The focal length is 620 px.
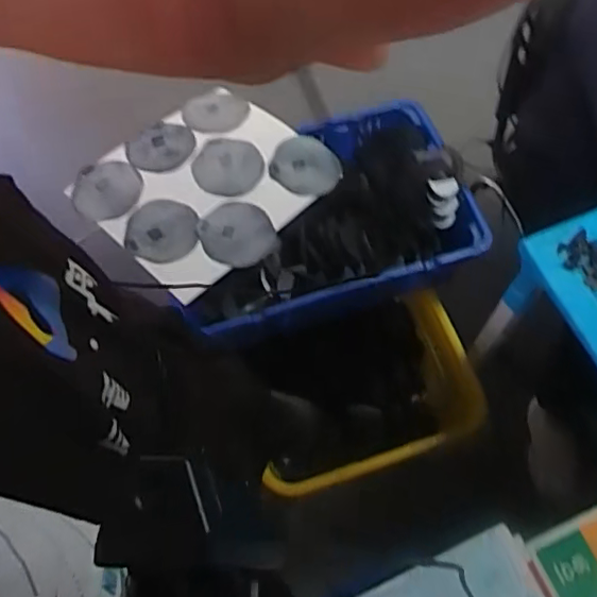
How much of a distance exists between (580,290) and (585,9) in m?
0.579

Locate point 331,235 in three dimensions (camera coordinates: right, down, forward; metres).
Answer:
(0.075, -0.141, 1.393)

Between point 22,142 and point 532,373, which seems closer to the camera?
point 22,142

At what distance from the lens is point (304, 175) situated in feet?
4.454

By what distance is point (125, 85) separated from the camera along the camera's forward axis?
144.0 cm

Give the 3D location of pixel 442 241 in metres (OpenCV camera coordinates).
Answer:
(0.304, -0.120, 1.304)

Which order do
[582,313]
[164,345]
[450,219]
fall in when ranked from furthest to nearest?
1. [450,219]
2. [582,313]
3. [164,345]

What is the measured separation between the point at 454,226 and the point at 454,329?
245 mm

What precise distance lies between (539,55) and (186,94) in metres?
0.789

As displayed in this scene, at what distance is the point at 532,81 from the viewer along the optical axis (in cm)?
136.2

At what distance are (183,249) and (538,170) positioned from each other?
80.1 cm

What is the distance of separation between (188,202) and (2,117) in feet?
1.524

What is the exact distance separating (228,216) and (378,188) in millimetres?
345

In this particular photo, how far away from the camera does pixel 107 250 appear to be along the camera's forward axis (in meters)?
1.294

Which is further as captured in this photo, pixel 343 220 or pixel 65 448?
pixel 343 220

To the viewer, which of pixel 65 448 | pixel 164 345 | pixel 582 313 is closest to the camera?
pixel 65 448

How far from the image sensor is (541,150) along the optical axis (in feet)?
4.532

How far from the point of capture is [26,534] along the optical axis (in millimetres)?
266

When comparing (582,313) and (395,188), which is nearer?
(582,313)

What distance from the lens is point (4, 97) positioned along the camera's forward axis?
4.646ft

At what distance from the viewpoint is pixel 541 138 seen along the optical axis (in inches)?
54.25

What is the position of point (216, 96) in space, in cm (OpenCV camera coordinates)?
(-19.1, -47.2, 147.3)

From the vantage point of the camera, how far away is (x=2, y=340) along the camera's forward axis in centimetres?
36.4
